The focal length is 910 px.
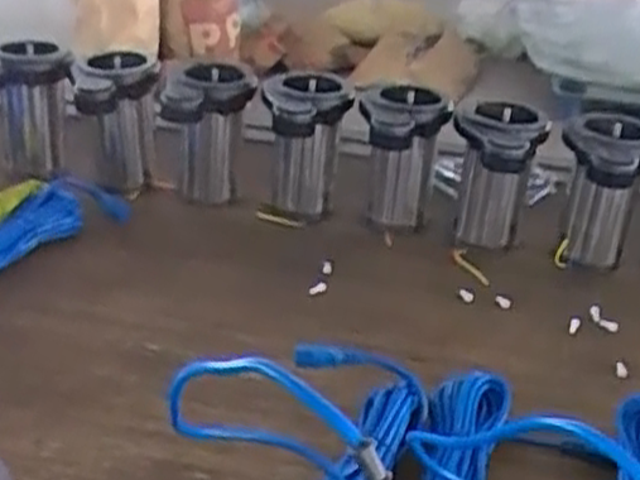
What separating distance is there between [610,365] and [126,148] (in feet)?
2.41

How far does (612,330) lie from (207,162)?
0.62 meters

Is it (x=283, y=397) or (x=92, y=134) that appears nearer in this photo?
(x=283, y=397)

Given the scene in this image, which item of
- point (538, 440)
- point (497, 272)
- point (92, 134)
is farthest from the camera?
point (92, 134)

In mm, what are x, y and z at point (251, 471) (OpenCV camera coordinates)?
(-63, 216, 846)

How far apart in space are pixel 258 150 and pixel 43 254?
38.5 cm

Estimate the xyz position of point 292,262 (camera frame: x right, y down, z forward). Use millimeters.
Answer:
(-37, 29, 1208)

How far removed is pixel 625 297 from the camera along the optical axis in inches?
43.07

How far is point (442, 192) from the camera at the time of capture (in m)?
1.50

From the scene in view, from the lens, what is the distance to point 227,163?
4.292 feet

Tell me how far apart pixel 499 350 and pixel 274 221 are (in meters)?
0.38

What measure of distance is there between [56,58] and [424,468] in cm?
89.0

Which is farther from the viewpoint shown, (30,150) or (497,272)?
(30,150)

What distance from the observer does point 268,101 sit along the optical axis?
1.28 meters

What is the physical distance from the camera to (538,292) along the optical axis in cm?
113.1

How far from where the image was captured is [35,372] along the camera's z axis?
3.170 ft

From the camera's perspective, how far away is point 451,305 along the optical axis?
1154 mm

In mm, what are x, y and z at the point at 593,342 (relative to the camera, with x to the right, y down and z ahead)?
(328, 123, 1087)

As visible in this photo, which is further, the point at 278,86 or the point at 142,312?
the point at 278,86

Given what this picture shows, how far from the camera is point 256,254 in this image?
120.4 centimetres

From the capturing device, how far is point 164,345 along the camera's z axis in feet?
3.42

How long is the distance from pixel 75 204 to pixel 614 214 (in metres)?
0.74

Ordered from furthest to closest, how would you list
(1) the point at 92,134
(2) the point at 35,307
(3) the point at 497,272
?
(1) the point at 92,134
(3) the point at 497,272
(2) the point at 35,307
